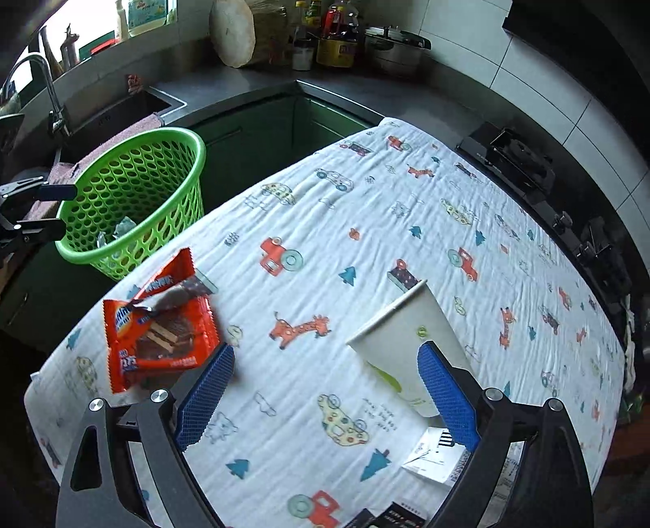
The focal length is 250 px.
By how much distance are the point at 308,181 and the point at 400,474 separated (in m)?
0.316

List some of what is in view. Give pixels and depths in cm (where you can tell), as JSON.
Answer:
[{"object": "stove", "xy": [520, 163], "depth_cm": 44.8}, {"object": "sink", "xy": [114, 110]}, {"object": "white paper cup", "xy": [410, 345], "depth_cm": 14.3}]

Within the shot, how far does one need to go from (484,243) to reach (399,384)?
234 millimetres

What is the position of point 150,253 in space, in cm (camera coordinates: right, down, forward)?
(-21.9, -2.9, 26.0)

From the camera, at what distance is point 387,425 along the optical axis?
0.169 m

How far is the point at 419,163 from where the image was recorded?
1.118ft

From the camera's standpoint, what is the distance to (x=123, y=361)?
5.40 inches

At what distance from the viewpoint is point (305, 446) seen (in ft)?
0.509

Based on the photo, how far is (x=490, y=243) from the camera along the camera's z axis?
0.280 m

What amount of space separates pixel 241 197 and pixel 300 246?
0.095 metres

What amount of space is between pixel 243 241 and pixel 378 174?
0.644 feet

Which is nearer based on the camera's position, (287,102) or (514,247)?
(514,247)

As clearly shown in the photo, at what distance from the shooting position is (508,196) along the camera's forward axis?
353 mm

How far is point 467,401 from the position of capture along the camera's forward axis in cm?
6.6

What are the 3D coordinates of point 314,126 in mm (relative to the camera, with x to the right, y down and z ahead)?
(-26, -411, 597)

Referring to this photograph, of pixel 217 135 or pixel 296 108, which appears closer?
pixel 217 135

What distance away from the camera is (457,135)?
18.50 inches

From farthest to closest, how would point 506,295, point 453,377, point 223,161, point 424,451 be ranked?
point 223,161 → point 506,295 → point 424,451 → point 453,377
